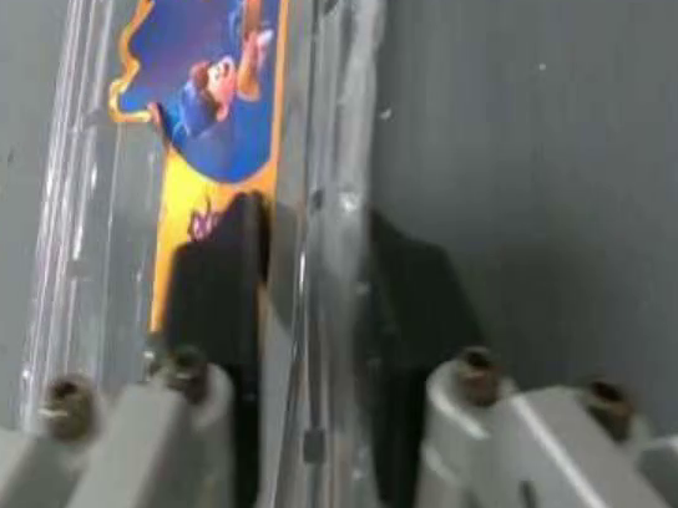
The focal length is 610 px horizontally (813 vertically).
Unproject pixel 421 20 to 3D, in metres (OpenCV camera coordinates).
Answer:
(0.020, -0.043, 0.151)

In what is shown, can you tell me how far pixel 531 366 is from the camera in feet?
0.40

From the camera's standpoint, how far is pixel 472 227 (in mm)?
134

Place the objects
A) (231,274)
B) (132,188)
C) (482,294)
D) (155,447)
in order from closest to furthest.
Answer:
1. (155,447)
2. (231,274)
3. (482,294)
4. (132,188)

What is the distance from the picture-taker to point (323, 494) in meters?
0.12

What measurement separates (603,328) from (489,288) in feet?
0.07

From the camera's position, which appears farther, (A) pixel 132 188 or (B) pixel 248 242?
(A) pixel 132 188

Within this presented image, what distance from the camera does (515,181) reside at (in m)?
0.13

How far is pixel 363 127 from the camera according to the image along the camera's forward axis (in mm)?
140

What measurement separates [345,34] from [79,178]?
104 mm

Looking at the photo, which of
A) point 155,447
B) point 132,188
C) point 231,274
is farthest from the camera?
point 132,188

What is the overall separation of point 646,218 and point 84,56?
178 mm

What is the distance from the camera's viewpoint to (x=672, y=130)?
4.66 inches

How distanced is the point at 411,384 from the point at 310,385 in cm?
3.8

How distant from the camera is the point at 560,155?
5.03 inches

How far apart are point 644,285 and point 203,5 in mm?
114

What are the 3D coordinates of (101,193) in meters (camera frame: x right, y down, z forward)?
(-0.075, -0.014, 0.183)

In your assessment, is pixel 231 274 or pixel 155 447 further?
pixel 231 274

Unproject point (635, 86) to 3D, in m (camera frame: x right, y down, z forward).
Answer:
(0.055, -0.024, 0.123)

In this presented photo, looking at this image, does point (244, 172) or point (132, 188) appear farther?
point (132, 188)

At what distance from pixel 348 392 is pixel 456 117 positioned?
0.174 ft

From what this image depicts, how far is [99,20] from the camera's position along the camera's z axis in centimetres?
20.6

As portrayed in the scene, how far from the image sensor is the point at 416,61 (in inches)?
5.87
